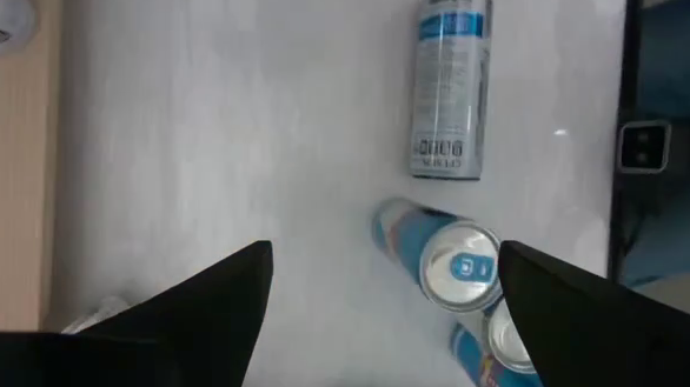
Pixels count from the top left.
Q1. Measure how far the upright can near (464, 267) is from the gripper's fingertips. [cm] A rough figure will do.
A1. 11

